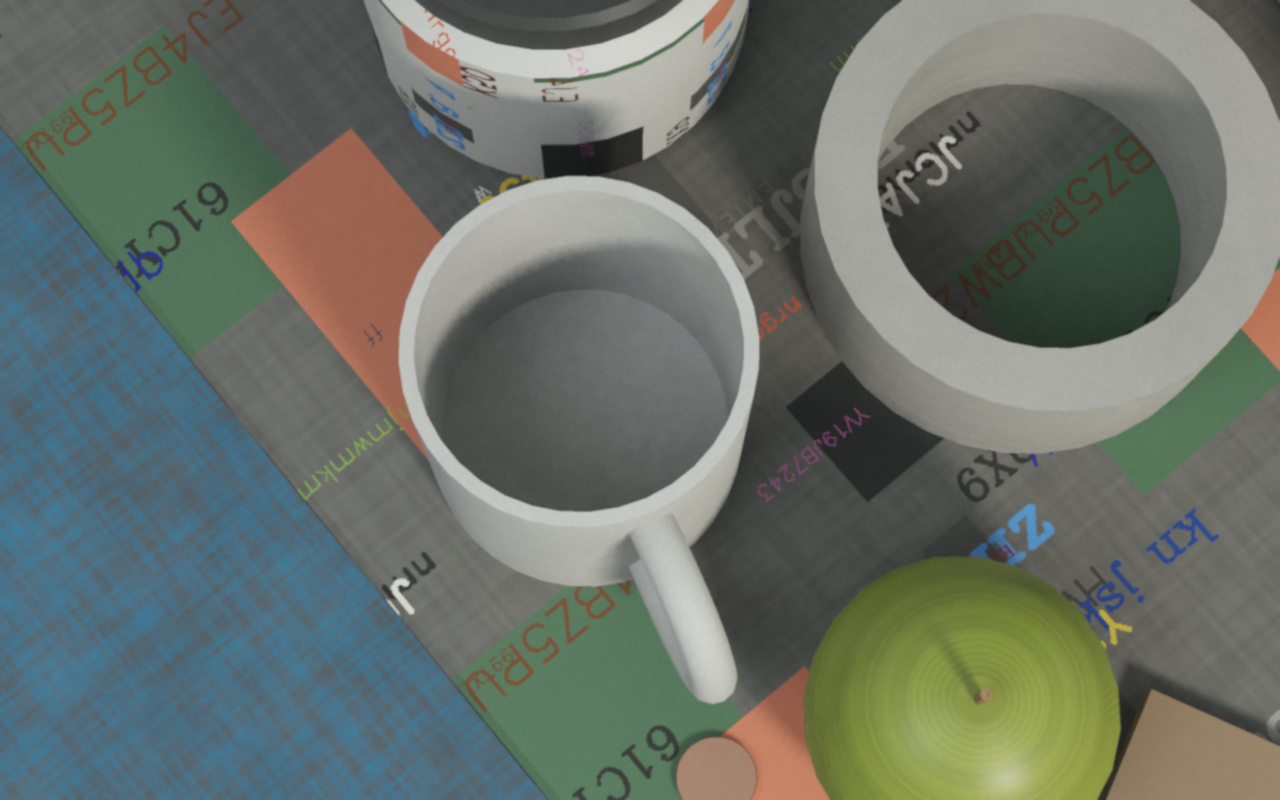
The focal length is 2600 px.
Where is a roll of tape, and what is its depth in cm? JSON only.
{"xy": [1123, 75], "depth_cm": 59.2}
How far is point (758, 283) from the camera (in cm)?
60.7
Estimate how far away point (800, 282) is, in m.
0.607
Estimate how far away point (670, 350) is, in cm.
60.0
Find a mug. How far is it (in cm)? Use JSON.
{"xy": [588, 394], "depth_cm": 59.7}
